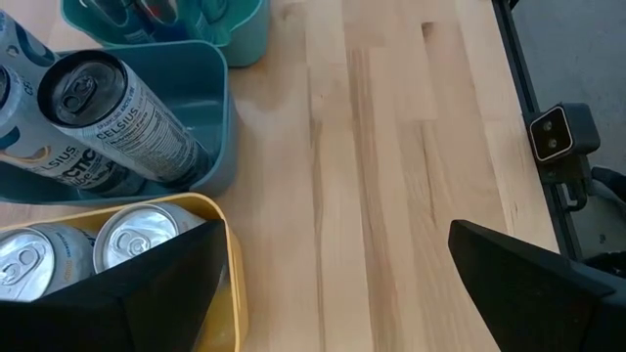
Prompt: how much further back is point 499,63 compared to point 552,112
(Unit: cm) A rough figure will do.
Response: 7 cm.

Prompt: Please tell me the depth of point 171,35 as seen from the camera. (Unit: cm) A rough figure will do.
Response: 33 cm.

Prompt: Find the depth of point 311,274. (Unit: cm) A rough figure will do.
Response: 30 cm.

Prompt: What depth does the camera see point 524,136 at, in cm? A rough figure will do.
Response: 33 cm.

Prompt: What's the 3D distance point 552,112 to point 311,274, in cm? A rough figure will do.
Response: 27 cm.

